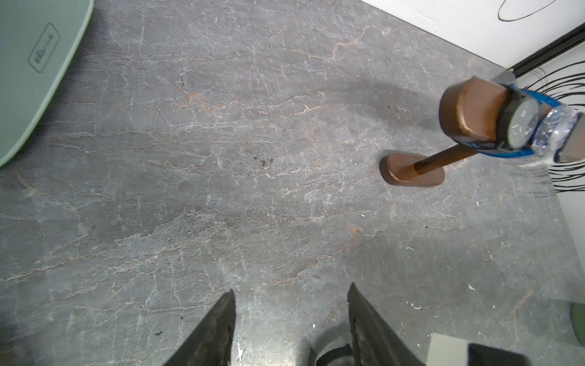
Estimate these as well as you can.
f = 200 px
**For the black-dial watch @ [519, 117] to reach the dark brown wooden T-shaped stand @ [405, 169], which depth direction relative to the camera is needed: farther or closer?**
farther

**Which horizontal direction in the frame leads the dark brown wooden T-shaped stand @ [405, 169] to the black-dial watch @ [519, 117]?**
right

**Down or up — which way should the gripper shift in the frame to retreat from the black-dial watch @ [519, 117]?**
down

